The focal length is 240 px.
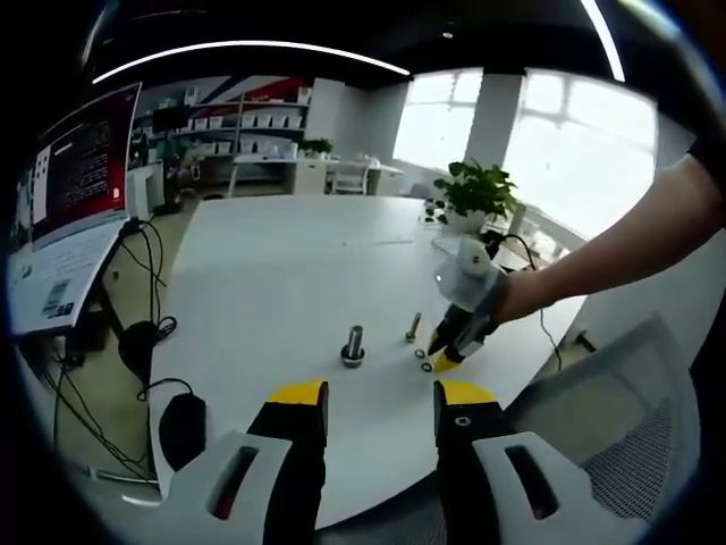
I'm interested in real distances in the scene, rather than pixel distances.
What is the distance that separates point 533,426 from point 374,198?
124.2cm

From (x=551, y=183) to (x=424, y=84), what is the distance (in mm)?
3088

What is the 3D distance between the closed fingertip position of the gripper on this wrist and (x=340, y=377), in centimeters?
22.8

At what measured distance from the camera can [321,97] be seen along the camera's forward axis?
4.14 metres

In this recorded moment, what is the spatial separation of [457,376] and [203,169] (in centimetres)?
537.1

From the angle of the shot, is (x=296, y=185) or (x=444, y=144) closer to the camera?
(x=296, y=185)

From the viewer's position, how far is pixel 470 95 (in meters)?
2.71

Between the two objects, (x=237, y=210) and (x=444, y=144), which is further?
(x=444, y=144)

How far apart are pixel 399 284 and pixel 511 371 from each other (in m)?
0.32

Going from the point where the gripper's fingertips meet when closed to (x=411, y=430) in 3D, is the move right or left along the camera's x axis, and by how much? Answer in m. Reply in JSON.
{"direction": "right", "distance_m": 0.050}

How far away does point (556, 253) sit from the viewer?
1238mm

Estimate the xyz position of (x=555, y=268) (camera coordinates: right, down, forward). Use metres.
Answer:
(0.231, -0.009, 0.245)

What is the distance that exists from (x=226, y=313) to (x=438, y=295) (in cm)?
45.9

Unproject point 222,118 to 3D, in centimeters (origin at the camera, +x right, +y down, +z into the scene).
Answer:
(-309.4, -319.2, 336.6)

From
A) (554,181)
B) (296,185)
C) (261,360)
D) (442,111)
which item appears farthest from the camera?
(442,111)

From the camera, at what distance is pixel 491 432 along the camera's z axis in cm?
6.3

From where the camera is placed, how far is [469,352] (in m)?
0.31

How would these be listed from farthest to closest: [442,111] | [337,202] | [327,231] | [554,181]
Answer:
[442,111] > [554,181] > [337,202] > [327,231]

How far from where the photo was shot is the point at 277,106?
3.85 m

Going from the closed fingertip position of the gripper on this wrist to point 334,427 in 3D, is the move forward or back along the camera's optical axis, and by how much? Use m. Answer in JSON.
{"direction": "forward", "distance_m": 0.131}

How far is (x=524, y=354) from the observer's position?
1.368 feet

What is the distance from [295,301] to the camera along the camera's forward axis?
0.45 m

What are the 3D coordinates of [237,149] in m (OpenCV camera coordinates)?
(-2.824, -2.596, 3.851)

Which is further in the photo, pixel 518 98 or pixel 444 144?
pixel 444 144

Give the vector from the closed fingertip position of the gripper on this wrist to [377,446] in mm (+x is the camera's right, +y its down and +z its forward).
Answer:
(5, 159, 116)

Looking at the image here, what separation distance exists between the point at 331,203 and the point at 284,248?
507 mm

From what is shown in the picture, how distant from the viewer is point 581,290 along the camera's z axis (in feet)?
0.74
